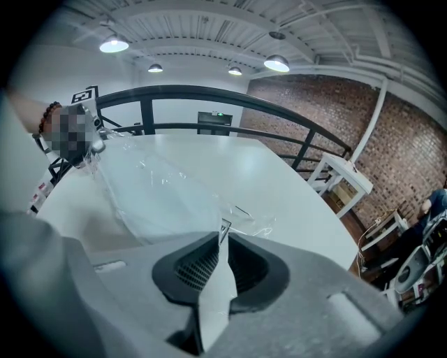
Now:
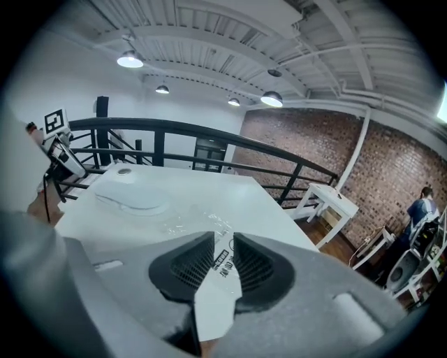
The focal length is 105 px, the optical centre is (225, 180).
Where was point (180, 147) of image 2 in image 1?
hidden
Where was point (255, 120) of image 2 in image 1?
[260, 89]
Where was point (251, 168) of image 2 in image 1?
[259, 134]
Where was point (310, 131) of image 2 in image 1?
[321, 99]
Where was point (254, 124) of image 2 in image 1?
[259, 93]
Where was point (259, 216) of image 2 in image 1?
[271, 181]
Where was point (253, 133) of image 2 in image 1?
hidden
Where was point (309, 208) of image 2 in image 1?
[320, 181]
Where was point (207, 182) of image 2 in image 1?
[203, 144]
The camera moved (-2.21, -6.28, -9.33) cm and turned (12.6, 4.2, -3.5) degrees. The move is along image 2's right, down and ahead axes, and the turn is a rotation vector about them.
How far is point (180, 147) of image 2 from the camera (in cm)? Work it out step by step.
In image 1: hidden, so can't triangulate
Depth by eye ≈ 519.4 cm
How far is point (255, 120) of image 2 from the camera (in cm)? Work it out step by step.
In image 1: (260, 89)
Lens distortion: too large to triangulate
Depth by eye ≈ 470.5 cm
